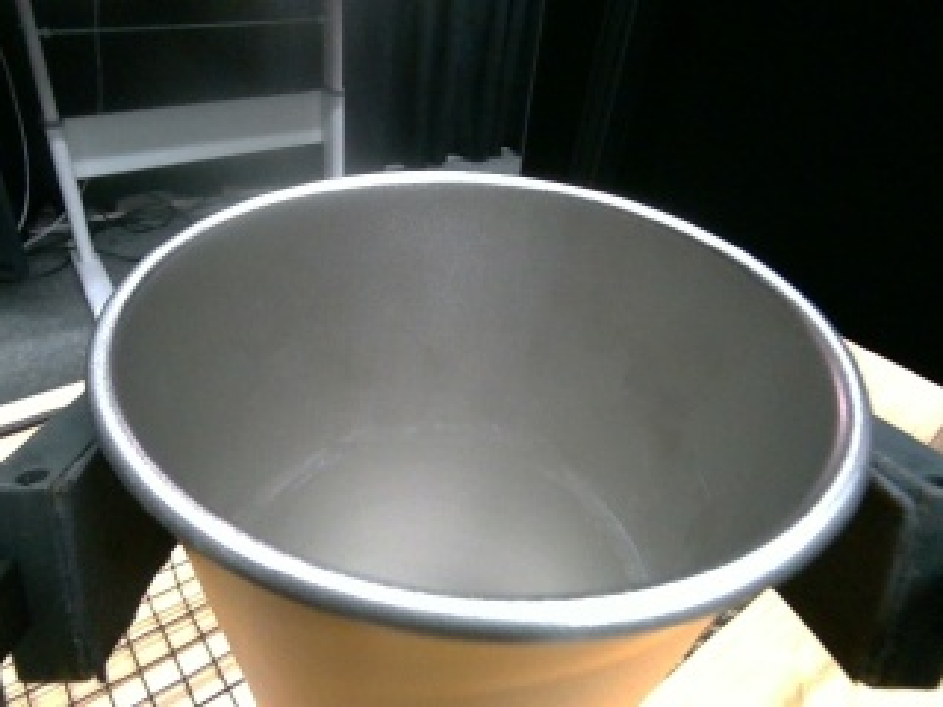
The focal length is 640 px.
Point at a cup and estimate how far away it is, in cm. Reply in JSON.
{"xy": [478, 443], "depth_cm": 12.3}
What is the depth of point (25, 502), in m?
0.062
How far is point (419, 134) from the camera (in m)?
2.257
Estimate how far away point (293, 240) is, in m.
0.092
